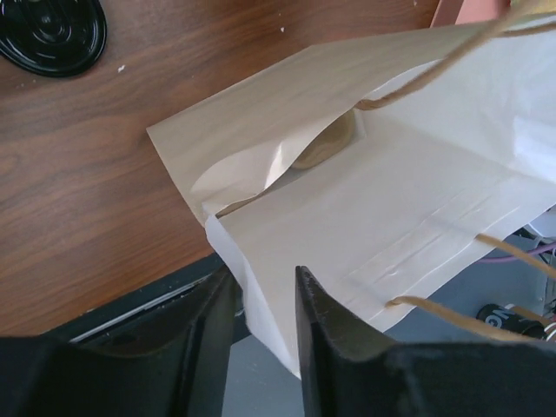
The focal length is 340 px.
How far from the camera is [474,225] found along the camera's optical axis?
0.227 meters

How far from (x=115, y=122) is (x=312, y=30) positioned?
23.9 centimetres

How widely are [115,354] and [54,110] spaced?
35.0cm

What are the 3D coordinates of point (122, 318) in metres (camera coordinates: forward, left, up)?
(0.409, 0.196, -0.130)

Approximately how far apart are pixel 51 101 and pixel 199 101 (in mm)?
135

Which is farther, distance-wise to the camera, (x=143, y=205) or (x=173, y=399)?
(x=143, y=205)

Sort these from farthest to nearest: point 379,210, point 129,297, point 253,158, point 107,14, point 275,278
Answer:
point 129,297
point 107,14
point 379,210
point 275,278
point 253,158

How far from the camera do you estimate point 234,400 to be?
513mm

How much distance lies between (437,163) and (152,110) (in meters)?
0.279

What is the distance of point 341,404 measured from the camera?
0.052m

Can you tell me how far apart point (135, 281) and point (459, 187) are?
356 millimetres

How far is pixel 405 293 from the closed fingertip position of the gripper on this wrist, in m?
0.094

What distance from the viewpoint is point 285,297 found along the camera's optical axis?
0.225m

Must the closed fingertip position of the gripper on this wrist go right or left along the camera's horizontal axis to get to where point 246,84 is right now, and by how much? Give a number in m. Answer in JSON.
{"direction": "left", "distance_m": 0.032}

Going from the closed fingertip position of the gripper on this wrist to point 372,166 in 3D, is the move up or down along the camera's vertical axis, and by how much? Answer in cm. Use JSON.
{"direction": "up", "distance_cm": 6.9}

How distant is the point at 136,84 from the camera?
33.2 cm

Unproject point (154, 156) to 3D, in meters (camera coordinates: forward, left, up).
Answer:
(0.361, 0.139, 0.058)

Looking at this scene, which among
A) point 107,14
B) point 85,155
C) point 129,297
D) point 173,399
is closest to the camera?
point 173,399

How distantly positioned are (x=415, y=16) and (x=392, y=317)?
414mm

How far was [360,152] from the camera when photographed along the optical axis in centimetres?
37.4

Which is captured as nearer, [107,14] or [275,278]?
[275,278]

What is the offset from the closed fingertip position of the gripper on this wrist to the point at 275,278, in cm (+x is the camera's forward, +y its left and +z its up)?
(9.6, -0.3, -2.4)

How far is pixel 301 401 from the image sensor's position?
86 millimetres

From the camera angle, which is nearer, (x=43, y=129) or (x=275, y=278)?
(x=275, y=278)

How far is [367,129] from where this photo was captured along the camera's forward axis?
385 mm

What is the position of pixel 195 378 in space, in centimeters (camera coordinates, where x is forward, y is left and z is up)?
(6.8, 1.8, -3.4)

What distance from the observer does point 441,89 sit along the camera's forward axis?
259 mm
